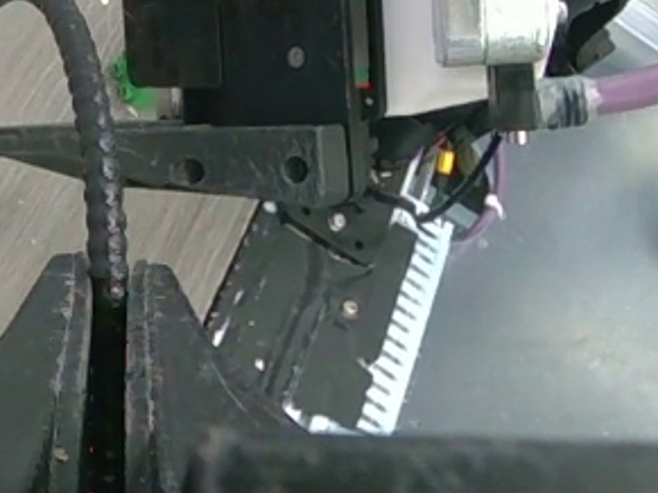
- Pixel (39,464) vs pixel (566,87), which is nearer the lens?
= pixel (39,464)
- Less than 2000 mm between the lens and pixel (552,200)? Return a boolean.
= True
- What's the distance to pixel (329,145) from the camera position? I need it in mm. Leave out the unit.
= 266
- What is the depth value of pixel (498,44)? I need it in mm. Leave out the unit.
= 229
- please estimate depth for pixel (64,365)
I need it in mm. Leave out the unit.
= 95
- What is the distance between pixel (566,87) and pixel (329,145), measured point to point? I need it in mm. Leave out the unit.
= 61
- What's the distance from my viewpoint to pixel (444,84)? I need it in mm. Leave out the unit.
= 268
